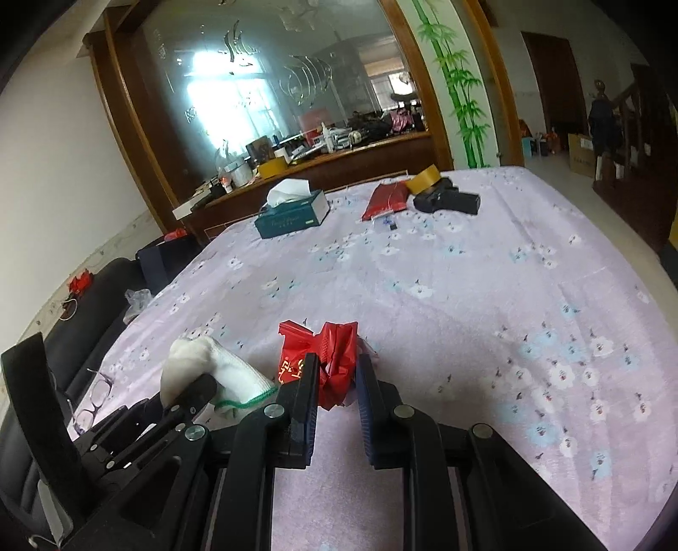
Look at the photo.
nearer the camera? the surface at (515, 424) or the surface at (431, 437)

surface at (431, 437)

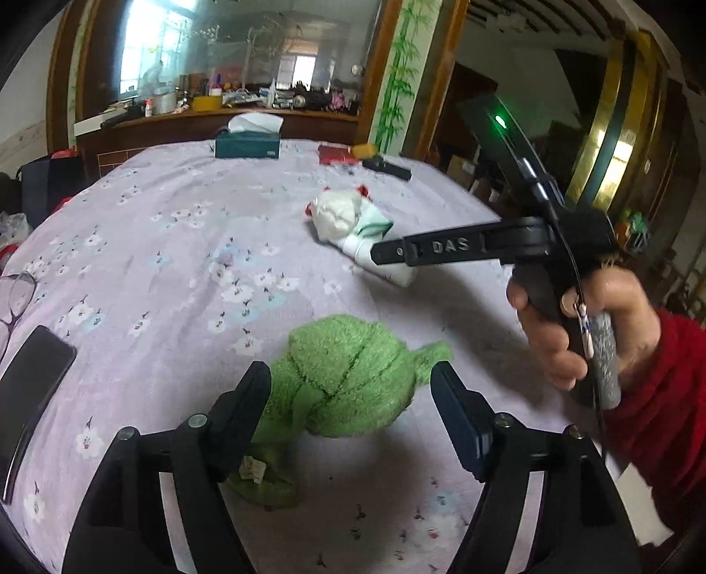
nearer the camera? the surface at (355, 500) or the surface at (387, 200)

surface at (355, 500)

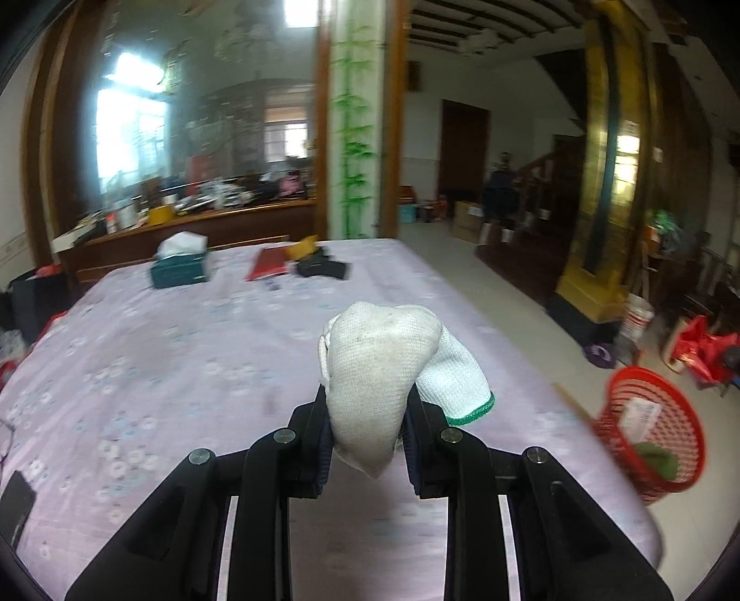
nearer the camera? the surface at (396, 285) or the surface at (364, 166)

surface at (396, 285)

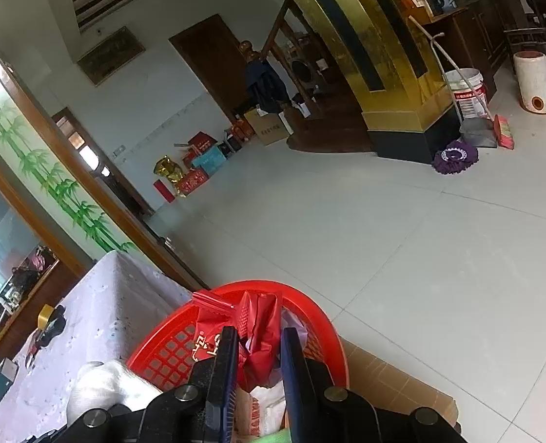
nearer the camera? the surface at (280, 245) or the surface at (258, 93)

surface at (280, 245)

